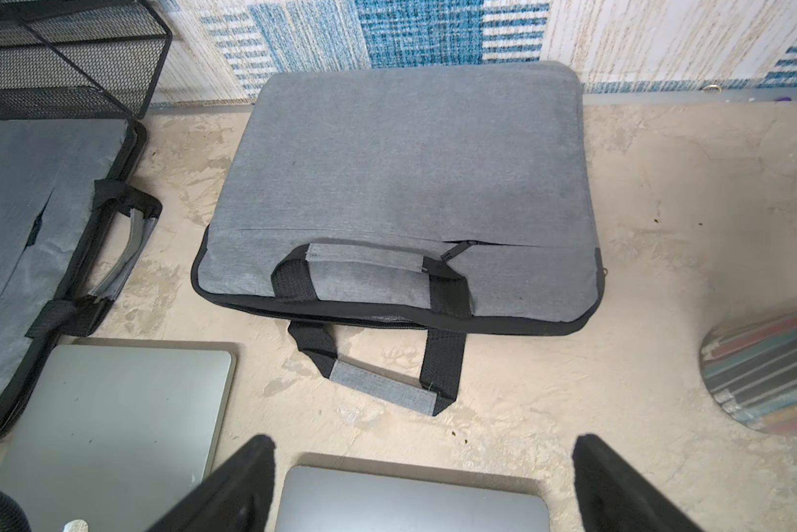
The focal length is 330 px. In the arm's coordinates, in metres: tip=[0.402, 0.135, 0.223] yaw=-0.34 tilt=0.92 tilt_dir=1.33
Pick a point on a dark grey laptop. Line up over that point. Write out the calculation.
Dark grey laptop: pixel (407, 519)
Spot straight below the gripper: (456, 448)
Error right in the picture ~ -0.041 m
Error up in the picture ~ -0.047 m
Picture right, in the arm's axes = (cos(yaw), sin(yaw)) = (cos(-0.34), sin(-0.34)) = (0.943, -0.333)
Picture up, in the arm's axes = (-sin(yaw), cos(yaw)) = (0.333, 0.943)
Move = error right * picture right + error up * picture up = -0.041 * (0.943, -0.333) + (-0.047) * (0.333, 0.943) = (-0.054, -0.031) m
Target = tip + move = (0.402, 0.135) + (-0.054, -0.031) = (0.348, 0.104) m
Length of the move = sqrt((-0.054)**2 + (-0.031)**2) = 0.062 m
Lined up before the move (within 0.02 m)? 0.062 >= 0.02, so no
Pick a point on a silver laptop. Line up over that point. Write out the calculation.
Silver laptop: pixel (114, 412)
Spot straight below the gripper: (456, 448)
Error right in the picture ~ -0.334 m
Error up in the picture ~ 0.027 m
Picture right, in the arm's axes = (cos(yaw), sin(yaw)) = (cos(-0.34), sin(-0.34)) = (0.943, -0.333)
Picture up, in the arm's axes = (-sin(yaw), cos(yaw)) = (0.333, 0.943)
Move = error right * picture right + error up * picture up = -0.334 * (0.943, -0.333) + 0.027 * (0.333, 0.943) = (-0.306, 0.137) m
Target = tip + move = (0.402, 0.135) + (-0.306, 0.137) = (0.096, 0.272) m
Length of the move = sqrt((-0.306)**2 + 0.137**2) = 0.335 m
Lined up before the move (within 0.02 m)? 0.335 >= 0.02, so no
